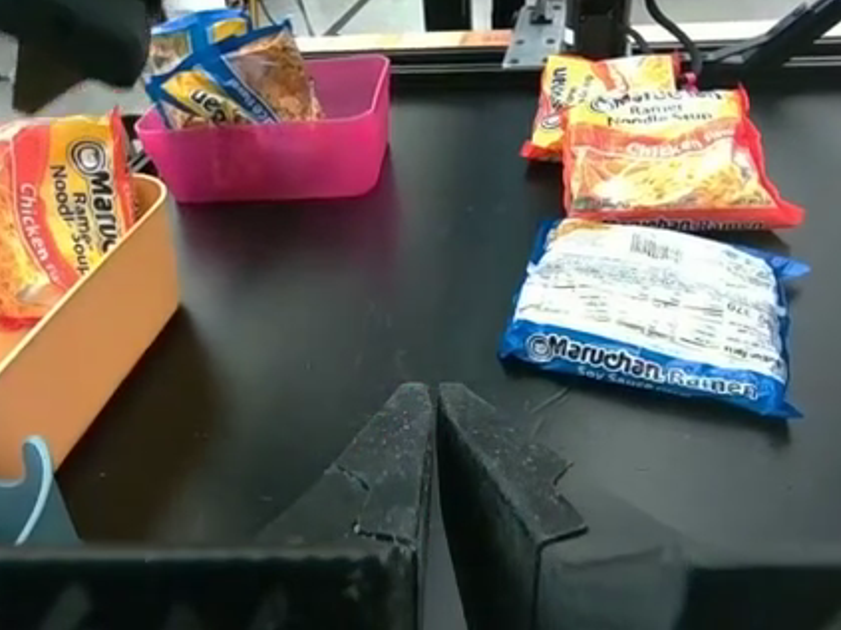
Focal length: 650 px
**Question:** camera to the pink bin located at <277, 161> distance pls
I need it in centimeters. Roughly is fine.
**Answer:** 48 centimeters

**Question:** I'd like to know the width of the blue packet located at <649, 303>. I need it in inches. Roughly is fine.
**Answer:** 5 inches

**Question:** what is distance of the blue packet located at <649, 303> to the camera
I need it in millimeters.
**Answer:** 325 millimeters

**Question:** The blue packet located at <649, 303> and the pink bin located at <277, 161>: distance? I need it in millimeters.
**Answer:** 281 millimeters

